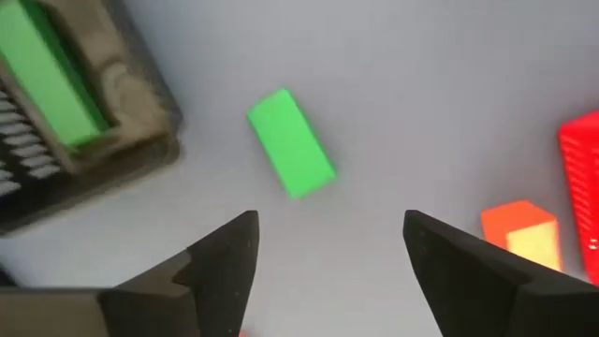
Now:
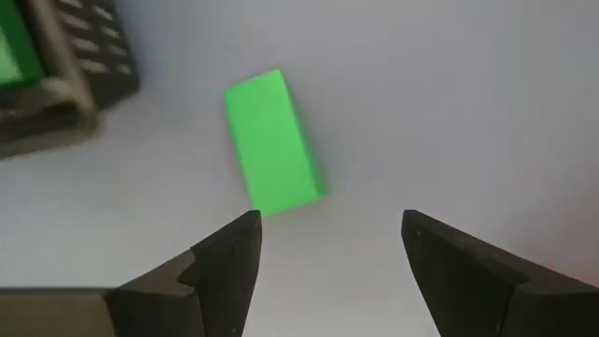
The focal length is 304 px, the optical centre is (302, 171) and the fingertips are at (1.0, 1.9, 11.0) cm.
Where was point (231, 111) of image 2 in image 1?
[257, 124]
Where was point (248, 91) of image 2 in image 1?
[265, 108]
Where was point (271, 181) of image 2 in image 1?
[296, 172]
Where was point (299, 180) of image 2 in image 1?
[316, 168]
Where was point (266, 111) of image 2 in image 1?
[283, 121]
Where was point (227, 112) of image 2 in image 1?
[253, 126]
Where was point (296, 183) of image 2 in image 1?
[315, 170]
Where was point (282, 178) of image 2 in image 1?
[303, 168]
